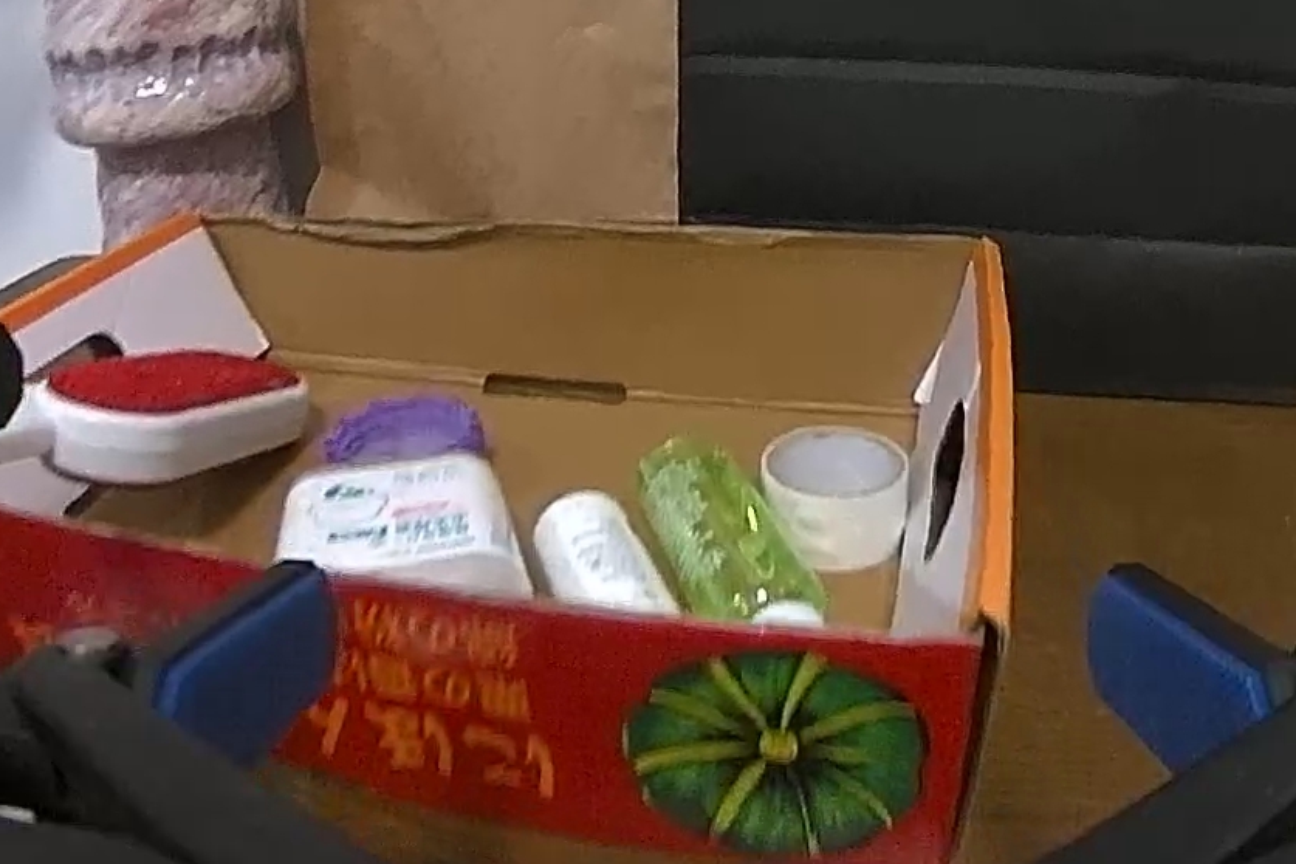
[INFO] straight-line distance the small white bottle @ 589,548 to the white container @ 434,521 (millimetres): 41
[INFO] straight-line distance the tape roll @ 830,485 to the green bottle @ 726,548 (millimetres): 61
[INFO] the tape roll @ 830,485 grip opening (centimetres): 4
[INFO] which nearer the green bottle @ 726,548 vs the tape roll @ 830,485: green bottle
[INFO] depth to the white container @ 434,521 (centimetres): 28
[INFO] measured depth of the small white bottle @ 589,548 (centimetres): 29
